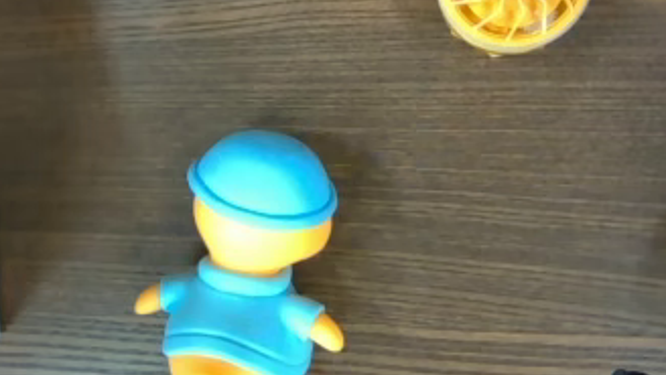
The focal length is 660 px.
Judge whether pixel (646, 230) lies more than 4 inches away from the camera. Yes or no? Yes
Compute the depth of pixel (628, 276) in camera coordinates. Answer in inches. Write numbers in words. Ten inches
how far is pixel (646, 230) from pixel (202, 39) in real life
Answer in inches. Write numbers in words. Seven inches
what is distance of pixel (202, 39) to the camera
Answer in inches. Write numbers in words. Eleven inches
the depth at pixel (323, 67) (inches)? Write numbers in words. Ten inches
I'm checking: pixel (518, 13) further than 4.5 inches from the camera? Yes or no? Yes
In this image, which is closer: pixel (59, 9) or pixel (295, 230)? Pixel (295, 230)
